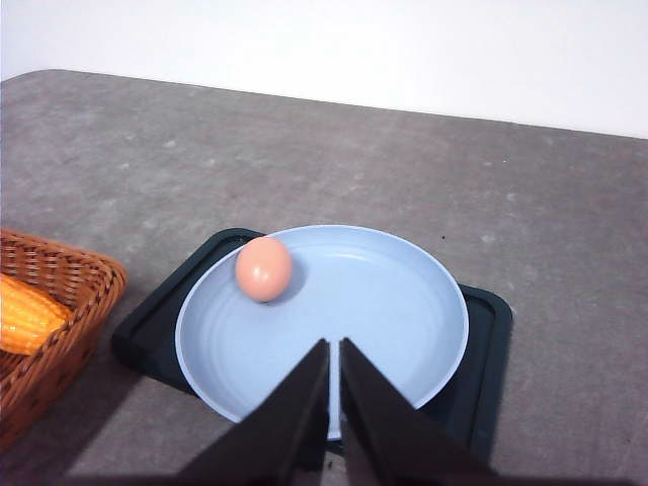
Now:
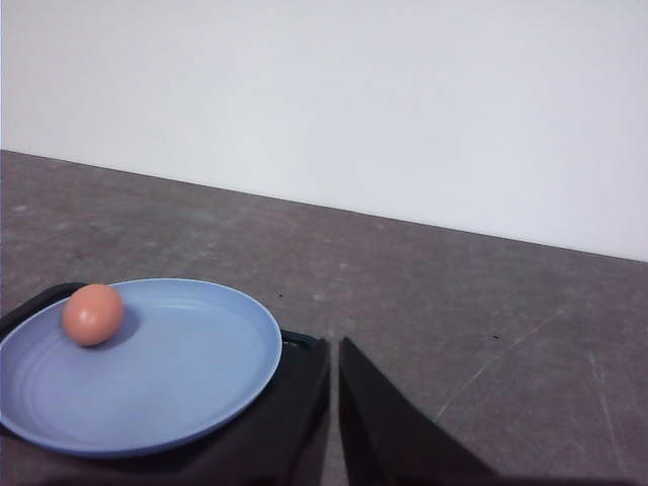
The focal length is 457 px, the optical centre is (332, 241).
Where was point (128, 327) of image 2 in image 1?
[296, 281]
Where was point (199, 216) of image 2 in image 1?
[341, 141]
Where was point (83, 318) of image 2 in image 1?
[256, 274]
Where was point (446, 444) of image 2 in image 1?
on the gripper
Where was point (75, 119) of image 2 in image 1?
[205, 41]
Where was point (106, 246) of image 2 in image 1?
[256, 183]
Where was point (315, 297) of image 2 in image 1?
[484, 238]
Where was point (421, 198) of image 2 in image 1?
[604, 102]
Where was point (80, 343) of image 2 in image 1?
[255, 299]
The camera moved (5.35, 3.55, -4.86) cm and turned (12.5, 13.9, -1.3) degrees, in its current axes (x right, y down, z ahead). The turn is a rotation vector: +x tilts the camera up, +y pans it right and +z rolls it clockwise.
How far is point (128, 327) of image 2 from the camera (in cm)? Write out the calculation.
In image 1: (296, 281)
Lens distortion: small
With the camera's turn undone = (296, 281) rotated by (-12.5, -13.9, 1.3) degrees = (173, 388)
Disparity in y = 388 − 327 = 61 px
Pixels from centre = 388 − 241 = 147 px
Depth = (focal length × move down − pixels from centre × move ahead) ÷ disparity = (457 × 3.55 − 147 × (-4.86)) ÷ 61 = (1622.35 − (-714.42)) ÷ 61 = 2336.77 ÷ 61 = 38.3 cm
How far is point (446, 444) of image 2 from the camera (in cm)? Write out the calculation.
In image 1: it moves with the camera, so can't triangulate
Estimated depth ≈ 7.3 cm
